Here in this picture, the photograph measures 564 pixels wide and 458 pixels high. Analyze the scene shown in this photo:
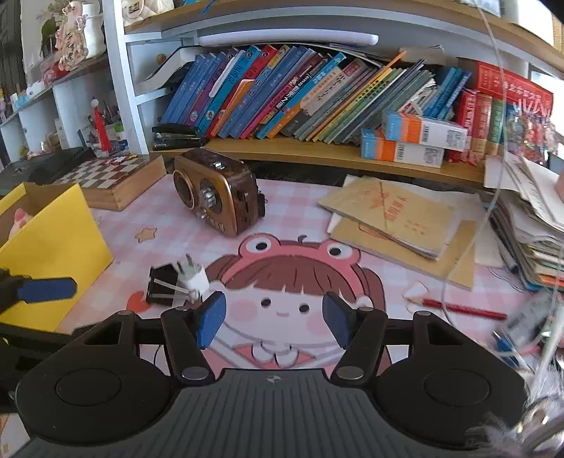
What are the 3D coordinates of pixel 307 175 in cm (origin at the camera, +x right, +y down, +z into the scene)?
(6.4, -10.5, 46.4)

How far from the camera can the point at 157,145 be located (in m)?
0.522

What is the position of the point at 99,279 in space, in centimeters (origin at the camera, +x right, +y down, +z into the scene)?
(-22.2, 5.8, 28.3)

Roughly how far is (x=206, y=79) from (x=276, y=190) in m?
0.285

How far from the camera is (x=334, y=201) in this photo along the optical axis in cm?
37.2

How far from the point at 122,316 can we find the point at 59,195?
244 millimetres

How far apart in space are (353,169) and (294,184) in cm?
11.7

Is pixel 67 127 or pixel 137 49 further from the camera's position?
pixel 67 127

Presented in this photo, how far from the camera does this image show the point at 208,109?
496mm

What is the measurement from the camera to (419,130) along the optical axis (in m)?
0.348

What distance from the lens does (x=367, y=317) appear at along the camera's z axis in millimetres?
86

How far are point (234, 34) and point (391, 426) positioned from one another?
1.663 feet

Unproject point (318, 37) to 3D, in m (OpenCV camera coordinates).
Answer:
(0.075, -0.327, 0.342)

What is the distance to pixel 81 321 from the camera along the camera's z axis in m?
0.230

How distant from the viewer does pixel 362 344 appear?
0.068m

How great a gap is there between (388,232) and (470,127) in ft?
1.062

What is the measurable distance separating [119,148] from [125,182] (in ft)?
0.875

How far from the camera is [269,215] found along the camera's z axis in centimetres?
36.7

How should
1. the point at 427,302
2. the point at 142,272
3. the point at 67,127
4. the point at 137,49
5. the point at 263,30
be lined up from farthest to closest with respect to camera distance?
the point at 67,127 → the point at 137,49 → the point at 263,30 → the point at 142,272 → the point at 427,302

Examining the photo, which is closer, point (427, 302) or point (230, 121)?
point (427, 302)

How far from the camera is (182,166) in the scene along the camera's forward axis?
33.3 centimetres

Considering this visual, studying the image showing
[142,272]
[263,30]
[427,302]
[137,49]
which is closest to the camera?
[427,302]
